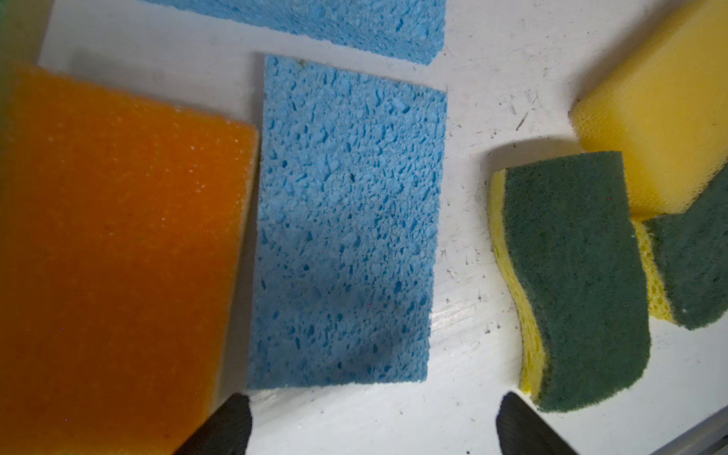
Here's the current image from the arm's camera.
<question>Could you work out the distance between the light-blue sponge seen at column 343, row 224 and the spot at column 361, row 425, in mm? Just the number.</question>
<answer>89</answer>
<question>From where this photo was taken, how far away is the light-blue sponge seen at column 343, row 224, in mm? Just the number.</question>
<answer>122</answer>
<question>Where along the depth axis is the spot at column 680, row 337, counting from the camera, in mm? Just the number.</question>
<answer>186</answer>
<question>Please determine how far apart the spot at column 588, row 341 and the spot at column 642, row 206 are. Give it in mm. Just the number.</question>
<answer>77</answer>
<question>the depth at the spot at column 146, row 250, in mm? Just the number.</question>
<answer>101</answer>
